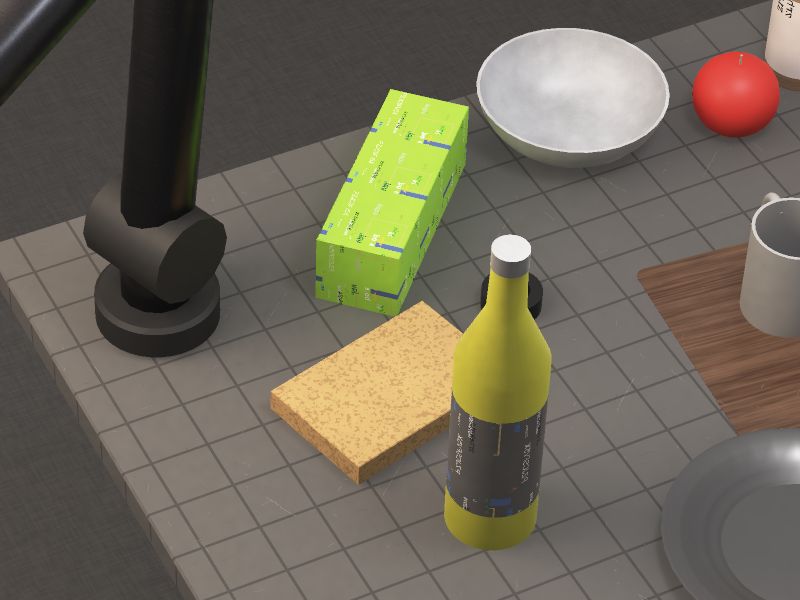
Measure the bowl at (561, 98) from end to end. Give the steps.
Real span ≈ 17.5 cm
Endpoints: (479, 98), (668, 98)
Apparent span = 668 - 479 = 189 px
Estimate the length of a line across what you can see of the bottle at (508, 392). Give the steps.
Real span ≈ 7.4 cm
Endpoints: (452, 388), (547, 396)
Apparent span = √((547 - 452)² + (396 - 388)²) = 95 px
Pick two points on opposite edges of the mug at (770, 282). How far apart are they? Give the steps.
Real span ≈ 12.4 cm
Endpoints: (770, 193), (770, 334)
Apparent span = 334 - 193 = 141 px
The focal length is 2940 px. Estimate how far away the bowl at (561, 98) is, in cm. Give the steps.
Depth = focal length × real span / apparent span = 2940 × 17.5 / 189 = 272.2 cm
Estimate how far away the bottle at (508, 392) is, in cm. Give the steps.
Depth = focal length × real span / apparent span = 2940 × 7.4 / 95 = 229.0 cm
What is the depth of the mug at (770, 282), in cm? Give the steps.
Depth = focal length × real span / apparent span = 2940 × 12.4 / 141 = 258.6 cm
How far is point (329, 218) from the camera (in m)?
2.56
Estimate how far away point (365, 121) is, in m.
3.79
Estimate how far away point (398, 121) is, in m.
2.65
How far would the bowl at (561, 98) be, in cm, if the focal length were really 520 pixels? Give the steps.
Depth = focal length × real span / apparent span = 520 × 17.5 / 189 = 48.1 cm
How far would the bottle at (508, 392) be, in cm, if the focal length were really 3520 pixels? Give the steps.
Depth = focal length × real span / apparent span = 3520 × 7.4 / 95 = 274.2 cm
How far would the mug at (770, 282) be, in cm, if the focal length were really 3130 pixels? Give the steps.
Depth = focal length × real span / apparent span = 3130 × 12.4 / 141 = 275.3 cm
